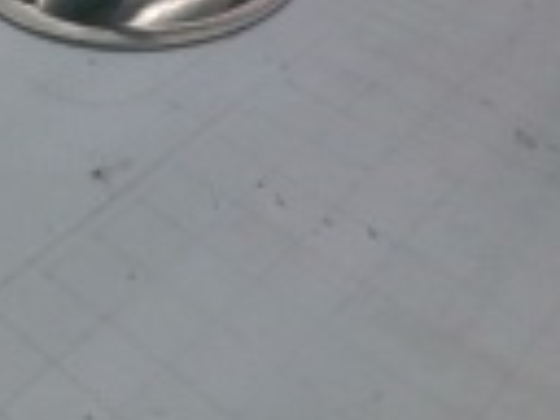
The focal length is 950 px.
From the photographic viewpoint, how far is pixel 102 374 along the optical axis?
0.840 ft

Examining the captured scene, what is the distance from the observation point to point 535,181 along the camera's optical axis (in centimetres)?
32.4

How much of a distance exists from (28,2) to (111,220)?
0.117 m

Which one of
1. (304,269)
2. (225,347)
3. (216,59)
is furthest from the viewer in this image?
(216,59)

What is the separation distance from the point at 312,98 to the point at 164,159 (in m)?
0.062

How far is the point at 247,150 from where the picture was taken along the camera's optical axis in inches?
12.63

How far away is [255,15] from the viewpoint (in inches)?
14.58

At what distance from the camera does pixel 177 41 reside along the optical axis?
1.167ft

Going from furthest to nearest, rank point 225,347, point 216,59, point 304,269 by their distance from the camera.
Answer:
1. point 216,59
2. point 304,269
3. point 225,347

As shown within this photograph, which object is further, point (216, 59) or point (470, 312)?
point (216, 59)

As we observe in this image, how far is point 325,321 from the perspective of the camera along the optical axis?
0.904 ft

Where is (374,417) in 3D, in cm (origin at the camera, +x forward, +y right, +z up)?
(25.6, 2.4, -5.4)

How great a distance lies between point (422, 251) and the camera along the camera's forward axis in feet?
0.976

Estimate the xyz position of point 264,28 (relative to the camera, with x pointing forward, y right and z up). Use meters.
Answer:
(0.370, -0.007, 0.072)

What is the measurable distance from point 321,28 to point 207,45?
0.154ft

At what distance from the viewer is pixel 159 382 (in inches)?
10.10

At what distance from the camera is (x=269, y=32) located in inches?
14.53

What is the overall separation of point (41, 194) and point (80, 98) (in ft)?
0.159

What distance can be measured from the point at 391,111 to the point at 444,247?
0.064m

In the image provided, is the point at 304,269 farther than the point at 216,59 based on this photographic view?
No

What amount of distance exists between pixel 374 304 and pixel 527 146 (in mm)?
94

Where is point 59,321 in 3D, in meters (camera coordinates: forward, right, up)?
(0.266, -0.063, -0.031)
